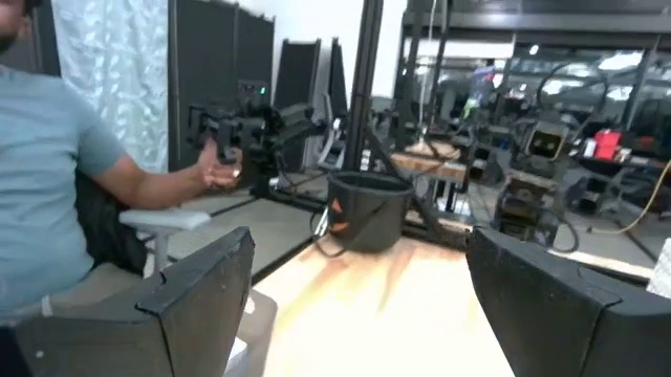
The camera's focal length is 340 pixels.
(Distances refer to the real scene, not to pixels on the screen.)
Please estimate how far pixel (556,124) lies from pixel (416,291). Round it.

around 0.3 metres

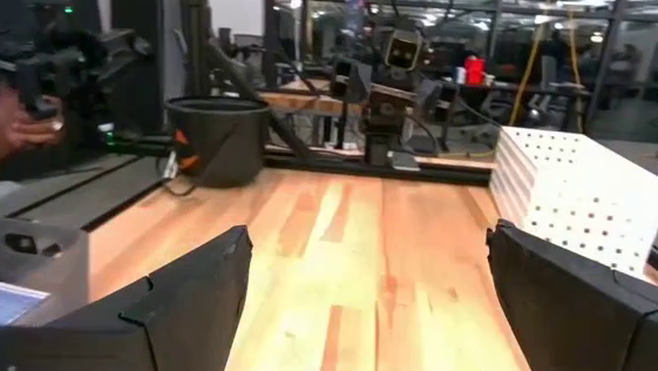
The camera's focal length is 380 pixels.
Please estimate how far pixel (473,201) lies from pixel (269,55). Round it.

around 1.7 metres

